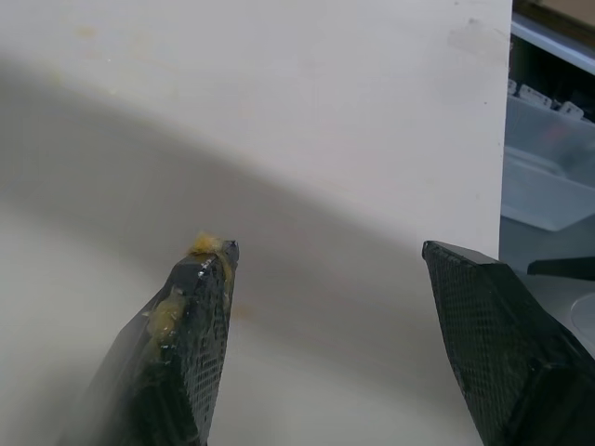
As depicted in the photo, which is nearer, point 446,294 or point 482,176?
point 446,294

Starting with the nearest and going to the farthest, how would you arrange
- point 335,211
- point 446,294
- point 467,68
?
point 446,294 → point 335,211 → point 467,68

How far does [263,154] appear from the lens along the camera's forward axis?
0.21 metres

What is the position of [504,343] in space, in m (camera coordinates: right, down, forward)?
(0.038, 0.022, 0.066)

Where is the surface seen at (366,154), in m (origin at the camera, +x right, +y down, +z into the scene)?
(0.045, -0.044, 0.233)

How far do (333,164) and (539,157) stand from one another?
1.12 m

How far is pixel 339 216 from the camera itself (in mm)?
204

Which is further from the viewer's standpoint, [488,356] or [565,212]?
[565,212]

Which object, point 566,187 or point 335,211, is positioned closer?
point 335,211

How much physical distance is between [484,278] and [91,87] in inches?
8.86

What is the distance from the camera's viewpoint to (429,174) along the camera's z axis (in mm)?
236

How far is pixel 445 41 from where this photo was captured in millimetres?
325

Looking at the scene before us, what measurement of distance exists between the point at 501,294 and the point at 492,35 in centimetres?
37.4

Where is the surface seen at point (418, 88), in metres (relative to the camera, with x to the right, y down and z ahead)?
(0.095, -0.105, 0.280)

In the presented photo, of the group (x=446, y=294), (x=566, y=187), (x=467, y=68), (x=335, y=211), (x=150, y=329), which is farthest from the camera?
(x=566, y=187)

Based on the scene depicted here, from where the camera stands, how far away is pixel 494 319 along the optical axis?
6.9 centimetres

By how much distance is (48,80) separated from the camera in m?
0.21

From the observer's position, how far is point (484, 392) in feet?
0.24

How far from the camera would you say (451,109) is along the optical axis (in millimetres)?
276

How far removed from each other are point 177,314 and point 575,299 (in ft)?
1.15

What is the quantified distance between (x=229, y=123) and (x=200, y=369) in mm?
176

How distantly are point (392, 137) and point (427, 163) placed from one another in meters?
0.03

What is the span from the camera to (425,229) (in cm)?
21.2
